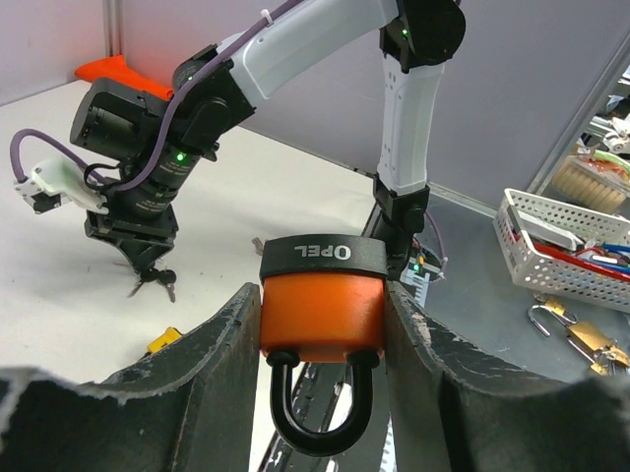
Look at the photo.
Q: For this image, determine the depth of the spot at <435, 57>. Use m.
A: 0.463 m or so.
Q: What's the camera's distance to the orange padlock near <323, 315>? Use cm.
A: 13.7 cm, roughly.
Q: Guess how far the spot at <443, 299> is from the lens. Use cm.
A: Around 67.4 cm.
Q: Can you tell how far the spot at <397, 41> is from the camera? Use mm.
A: I'd estimate 472 mm.
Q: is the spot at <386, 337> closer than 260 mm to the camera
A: Yes
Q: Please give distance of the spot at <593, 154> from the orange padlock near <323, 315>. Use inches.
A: I'd say 45.2 in.
